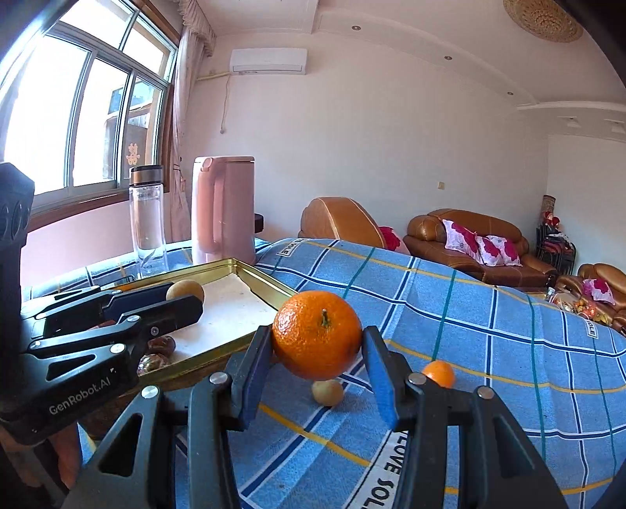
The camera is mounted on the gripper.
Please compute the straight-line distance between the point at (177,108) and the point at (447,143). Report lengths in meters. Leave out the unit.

2.96

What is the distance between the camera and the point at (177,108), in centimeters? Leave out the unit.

155

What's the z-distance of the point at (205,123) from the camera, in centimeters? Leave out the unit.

200

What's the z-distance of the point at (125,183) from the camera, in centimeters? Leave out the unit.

127

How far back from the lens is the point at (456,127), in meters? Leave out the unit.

2.22

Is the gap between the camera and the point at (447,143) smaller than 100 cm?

no

